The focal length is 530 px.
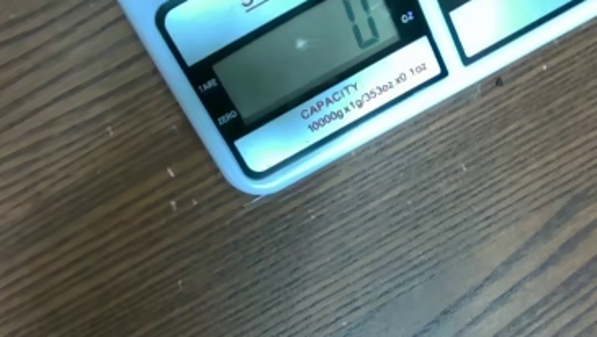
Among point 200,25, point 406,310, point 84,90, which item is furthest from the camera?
point 406,310

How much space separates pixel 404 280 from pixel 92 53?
127 millimetres

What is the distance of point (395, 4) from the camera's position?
0.15 meters

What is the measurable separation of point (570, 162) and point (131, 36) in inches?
6.00

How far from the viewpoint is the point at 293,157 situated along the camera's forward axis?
0.16 metres

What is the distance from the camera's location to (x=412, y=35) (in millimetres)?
155

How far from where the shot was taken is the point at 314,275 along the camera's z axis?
18.3 centimetres

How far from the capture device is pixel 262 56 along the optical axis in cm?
15.1

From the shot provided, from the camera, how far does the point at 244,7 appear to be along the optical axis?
0.15 meters

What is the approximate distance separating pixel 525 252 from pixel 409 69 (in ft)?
0.27

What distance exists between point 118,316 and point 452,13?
14.4 cm

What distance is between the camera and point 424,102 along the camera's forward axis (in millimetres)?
161

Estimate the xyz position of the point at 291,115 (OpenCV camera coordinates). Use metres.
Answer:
(-0.002, -0.015, 0.157)

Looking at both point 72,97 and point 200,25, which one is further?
point 72,97

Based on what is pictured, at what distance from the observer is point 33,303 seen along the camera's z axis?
0.578 ft

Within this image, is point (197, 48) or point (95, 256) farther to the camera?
point (95, 256)

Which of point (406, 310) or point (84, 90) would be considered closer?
point (84, 90)

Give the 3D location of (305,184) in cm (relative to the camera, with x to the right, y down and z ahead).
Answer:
(0.2, 0.5, 17.8)

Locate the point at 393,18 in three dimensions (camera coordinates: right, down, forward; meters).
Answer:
(0.027, -0.043, 0.153)

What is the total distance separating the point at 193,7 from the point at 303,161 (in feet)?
0.17

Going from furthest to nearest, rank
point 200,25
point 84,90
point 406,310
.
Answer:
point 406,310 → point 84,90 → point 200,25

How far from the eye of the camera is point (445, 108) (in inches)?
6.98

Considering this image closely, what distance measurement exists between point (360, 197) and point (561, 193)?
0.07m
